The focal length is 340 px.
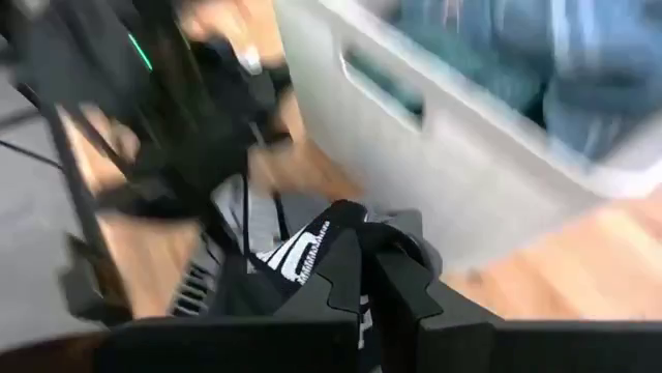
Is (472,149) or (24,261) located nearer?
(472,149)

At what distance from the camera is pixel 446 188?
10.13 inches

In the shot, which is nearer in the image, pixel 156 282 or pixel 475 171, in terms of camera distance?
pixel 475 171

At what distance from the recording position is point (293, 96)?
46.2 centimetres

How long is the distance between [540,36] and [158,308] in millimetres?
416

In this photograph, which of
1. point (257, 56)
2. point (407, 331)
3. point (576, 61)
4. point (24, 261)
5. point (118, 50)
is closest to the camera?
point (407, 331)

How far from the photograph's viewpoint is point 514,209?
0.212 meters

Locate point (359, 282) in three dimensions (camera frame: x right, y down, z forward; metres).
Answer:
(0.005, 0.020, 0.071)

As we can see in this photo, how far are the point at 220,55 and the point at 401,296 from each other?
0.468 metres

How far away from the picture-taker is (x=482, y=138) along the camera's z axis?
19.2 cm

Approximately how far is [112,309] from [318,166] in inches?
9.84

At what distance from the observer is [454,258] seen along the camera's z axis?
12.95 inches

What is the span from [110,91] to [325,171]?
244mm

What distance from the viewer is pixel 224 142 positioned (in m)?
0.266

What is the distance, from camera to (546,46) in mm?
262

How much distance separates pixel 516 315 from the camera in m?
0.322

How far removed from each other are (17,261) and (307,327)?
4.796ft

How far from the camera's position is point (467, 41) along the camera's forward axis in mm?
308

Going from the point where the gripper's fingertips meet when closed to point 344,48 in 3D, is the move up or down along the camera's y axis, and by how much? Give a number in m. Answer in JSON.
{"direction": "up", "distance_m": 0.120}

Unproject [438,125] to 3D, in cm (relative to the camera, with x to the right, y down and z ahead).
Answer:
(6.7, -4.0, 21.5)

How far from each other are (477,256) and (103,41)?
31.0 cm

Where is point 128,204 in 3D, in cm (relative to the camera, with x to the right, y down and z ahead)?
(-16.6, 1.3, 26.9)

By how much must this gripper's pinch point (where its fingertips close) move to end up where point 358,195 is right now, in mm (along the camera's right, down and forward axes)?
(18, -11, 279)

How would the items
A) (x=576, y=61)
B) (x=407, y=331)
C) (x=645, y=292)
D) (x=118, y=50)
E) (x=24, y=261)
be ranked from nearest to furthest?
1. (x=407, y=331)
2. (x=118, y=50)
3. (x=576, y=61)
4. (x=645, y=292)
5. (x=24, y=261)

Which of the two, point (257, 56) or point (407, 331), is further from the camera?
point (257, 56)

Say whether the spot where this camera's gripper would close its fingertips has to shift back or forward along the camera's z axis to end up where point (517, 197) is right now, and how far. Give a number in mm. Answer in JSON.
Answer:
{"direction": "forward", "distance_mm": 92}

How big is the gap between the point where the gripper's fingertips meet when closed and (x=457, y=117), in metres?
0.123
